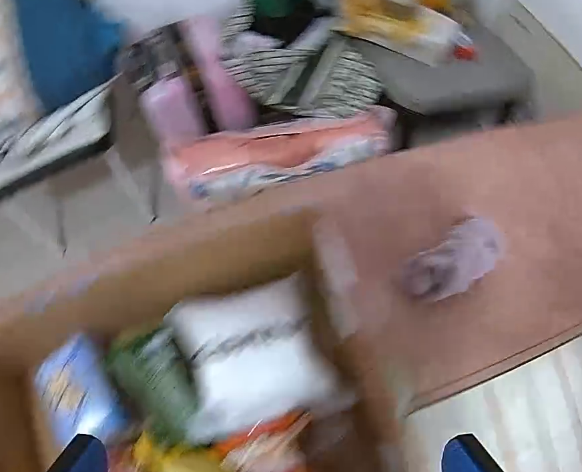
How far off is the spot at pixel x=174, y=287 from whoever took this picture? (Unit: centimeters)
31.5 cm
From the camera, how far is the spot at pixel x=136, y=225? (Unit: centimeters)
124.7 cm
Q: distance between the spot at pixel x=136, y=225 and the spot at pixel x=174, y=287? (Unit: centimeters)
101.6 cm
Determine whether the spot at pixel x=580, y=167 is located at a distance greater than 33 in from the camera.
no
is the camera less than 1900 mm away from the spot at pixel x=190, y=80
yes
